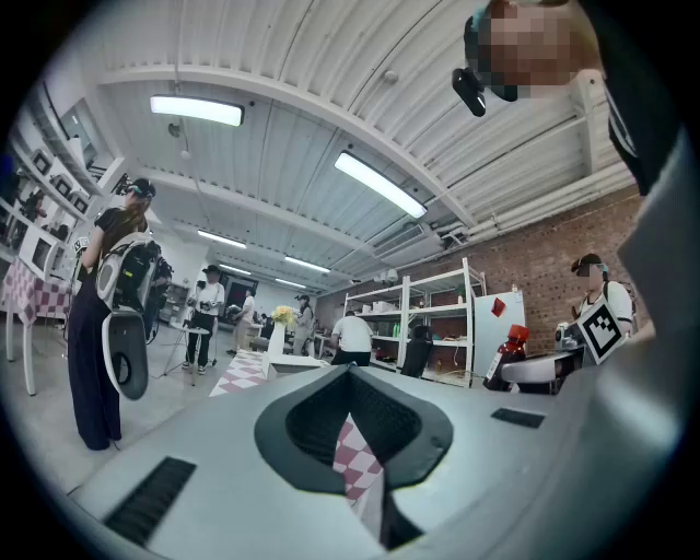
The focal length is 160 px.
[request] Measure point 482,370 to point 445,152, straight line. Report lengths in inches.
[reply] about 98.5 inches
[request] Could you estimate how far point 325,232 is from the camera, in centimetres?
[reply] about 322.2 centimetres
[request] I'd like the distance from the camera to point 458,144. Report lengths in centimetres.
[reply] about 134.3 centimetres
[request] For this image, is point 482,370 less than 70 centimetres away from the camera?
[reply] no
